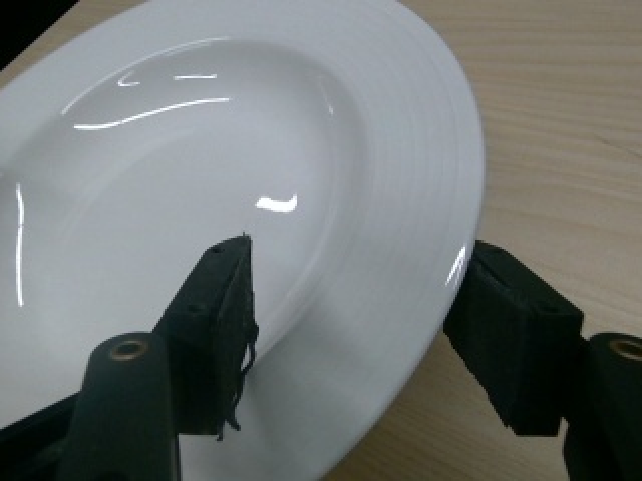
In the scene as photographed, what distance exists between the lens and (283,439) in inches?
3.13

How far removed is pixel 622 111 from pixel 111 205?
225 mm

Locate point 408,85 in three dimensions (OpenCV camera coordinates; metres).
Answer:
(0.023, -0.041, 0.116)

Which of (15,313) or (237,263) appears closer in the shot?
(237,263)

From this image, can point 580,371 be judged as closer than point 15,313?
Yes

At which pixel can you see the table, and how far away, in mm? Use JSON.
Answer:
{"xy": [612, 131], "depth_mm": 191}

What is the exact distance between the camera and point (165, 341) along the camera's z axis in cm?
6.8

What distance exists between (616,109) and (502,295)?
0.564 feet

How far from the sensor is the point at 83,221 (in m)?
0.174

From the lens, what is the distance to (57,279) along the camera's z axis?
0.162 metres

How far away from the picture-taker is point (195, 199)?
16.5 cm

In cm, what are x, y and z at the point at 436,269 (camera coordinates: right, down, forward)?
(2.3, 0.6, 8.6)

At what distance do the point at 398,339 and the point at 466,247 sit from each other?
2.2cm

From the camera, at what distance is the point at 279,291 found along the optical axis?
0.119m

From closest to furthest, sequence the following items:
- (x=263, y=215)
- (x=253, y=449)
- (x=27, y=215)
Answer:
(x=253, y=449) < (x=263, y=215) < (x=27, y=215)

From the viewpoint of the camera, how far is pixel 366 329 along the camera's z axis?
0.087 meters

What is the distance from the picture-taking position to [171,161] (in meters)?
0.177

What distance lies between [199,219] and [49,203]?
0.070m
